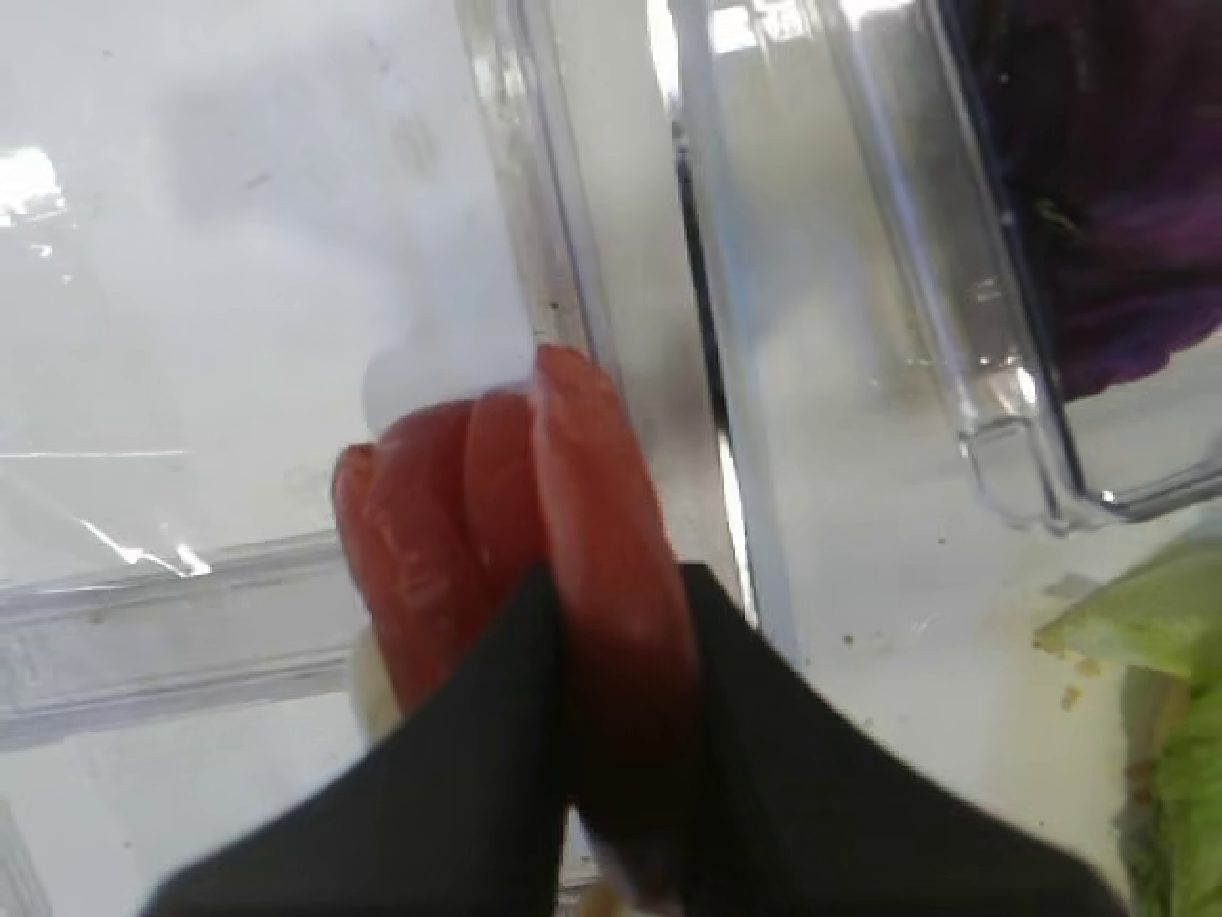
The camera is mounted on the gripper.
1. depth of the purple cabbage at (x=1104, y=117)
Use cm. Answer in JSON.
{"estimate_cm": 15.1}
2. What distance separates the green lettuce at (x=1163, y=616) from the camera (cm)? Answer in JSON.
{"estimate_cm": 19.2}
